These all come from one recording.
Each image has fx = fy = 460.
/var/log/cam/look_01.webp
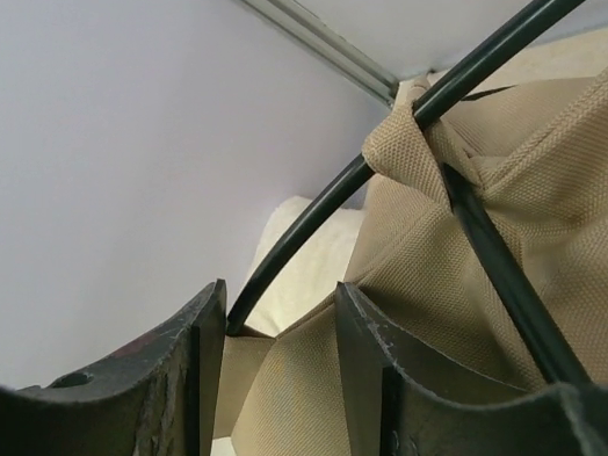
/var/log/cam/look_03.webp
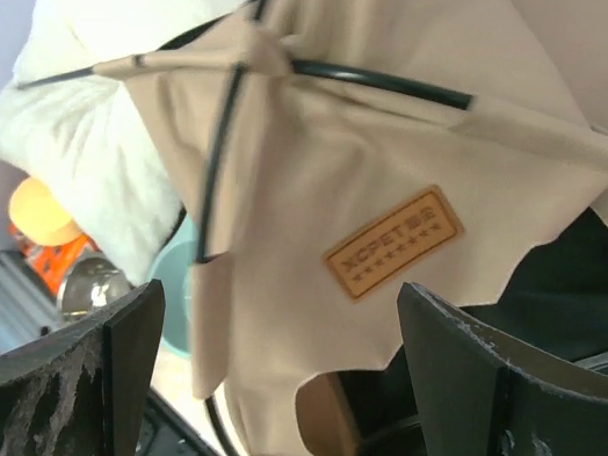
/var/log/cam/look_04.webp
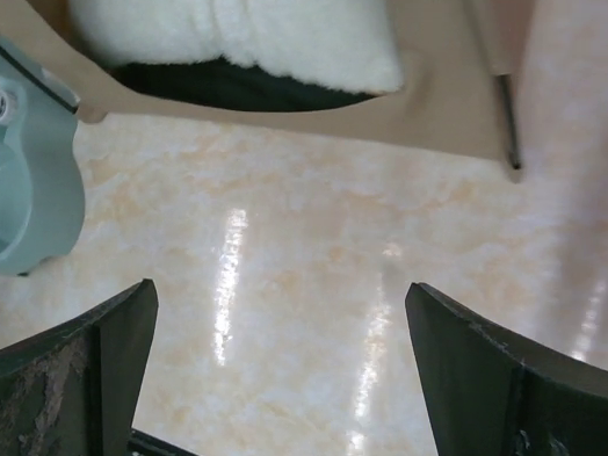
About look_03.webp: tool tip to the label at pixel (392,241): 9.7 centimetres.
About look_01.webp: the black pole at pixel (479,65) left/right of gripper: Right.
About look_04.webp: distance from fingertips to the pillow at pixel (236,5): 24.1 centimetres.
